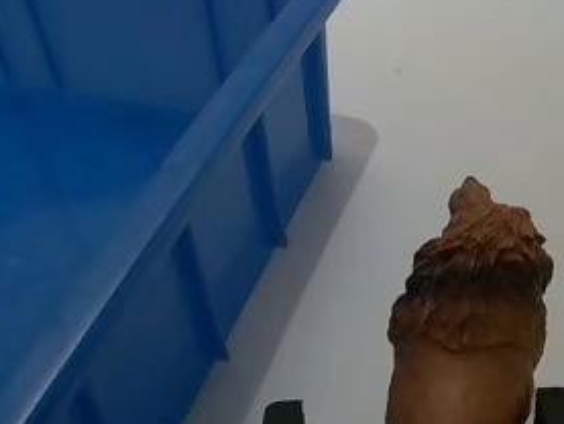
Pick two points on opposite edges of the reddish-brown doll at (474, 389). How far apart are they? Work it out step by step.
Physical size: about 2.9 cm
Endpoints: (392, 380), (532, 396)
Size in pixels = sqrt((532 - 392)^2 + (396 - 380)^2) = 141 px
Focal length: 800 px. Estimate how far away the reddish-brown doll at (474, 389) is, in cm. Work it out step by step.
Depth = focal length * physical size / size in pixels = 800 * 2.9 / 141 = 16.5 cm
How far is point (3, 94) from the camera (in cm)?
32.0
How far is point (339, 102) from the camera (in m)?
0.33
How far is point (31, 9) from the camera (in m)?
0.30
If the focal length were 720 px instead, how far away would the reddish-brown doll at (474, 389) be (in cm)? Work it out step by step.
Depth = focal length * physical size / size in pixels = 720 * 2.9 / 141 = 14.8 cm
